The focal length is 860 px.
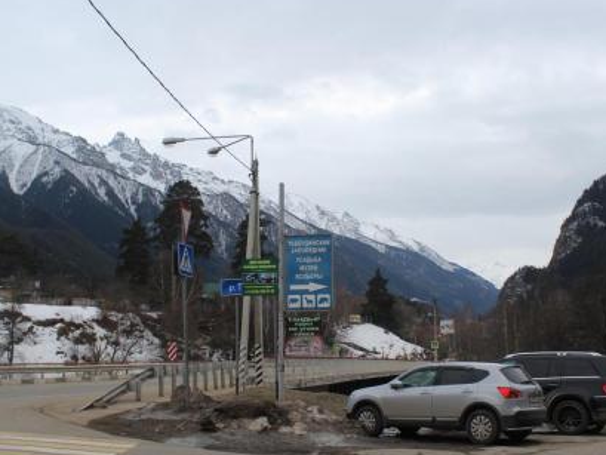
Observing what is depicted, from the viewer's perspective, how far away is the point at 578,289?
5179 cm

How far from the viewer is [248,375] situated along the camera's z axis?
102 feet

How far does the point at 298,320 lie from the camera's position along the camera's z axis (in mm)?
24176

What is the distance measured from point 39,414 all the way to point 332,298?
26.4ft

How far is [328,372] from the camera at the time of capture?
54.3 metres

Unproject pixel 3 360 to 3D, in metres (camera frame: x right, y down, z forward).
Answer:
(-27.12, 12.10, 78.25)

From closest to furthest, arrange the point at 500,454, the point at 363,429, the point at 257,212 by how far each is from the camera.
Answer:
the point at 500,454
the point at 363,429
the point at 257,212

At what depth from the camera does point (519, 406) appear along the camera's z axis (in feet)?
53.7

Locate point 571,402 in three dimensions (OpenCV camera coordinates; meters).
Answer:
(6.20, 4.04, 19.60)

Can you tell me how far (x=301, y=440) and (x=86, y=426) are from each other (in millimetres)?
5040

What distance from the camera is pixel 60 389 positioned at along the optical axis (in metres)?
35.0

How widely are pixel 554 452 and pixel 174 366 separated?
16.3m

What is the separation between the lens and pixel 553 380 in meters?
19.8

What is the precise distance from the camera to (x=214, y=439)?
54.6 ft

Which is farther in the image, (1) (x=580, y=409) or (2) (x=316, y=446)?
(1) (x=580, y=409)

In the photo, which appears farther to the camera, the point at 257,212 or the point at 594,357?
the point at 257,212

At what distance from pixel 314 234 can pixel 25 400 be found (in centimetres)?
1050

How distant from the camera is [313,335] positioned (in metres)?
24.6

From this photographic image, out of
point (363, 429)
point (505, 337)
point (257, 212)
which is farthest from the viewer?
point (505, 337)

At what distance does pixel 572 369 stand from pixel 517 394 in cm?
397

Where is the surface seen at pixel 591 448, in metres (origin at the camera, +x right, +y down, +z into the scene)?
(5.46, 4.17, 15.98)

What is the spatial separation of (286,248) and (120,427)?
25.0ft

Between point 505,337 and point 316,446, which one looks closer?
point 316,446
